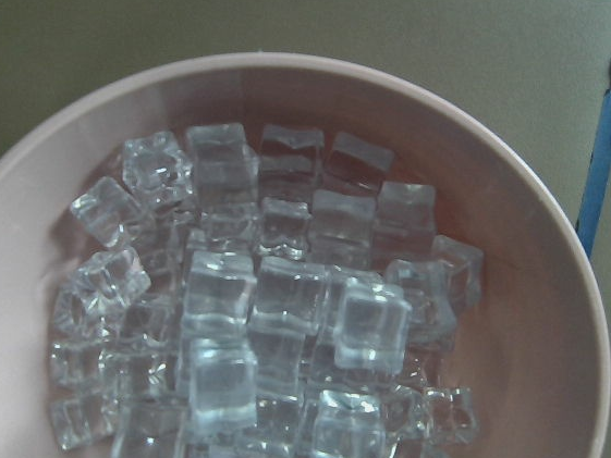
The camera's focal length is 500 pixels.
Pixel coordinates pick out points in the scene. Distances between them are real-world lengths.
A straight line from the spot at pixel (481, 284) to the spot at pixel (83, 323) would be 152 millimetres long.
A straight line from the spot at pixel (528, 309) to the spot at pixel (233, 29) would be 164 millimetres long.
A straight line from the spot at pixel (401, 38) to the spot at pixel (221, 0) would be 80 millimetres long.
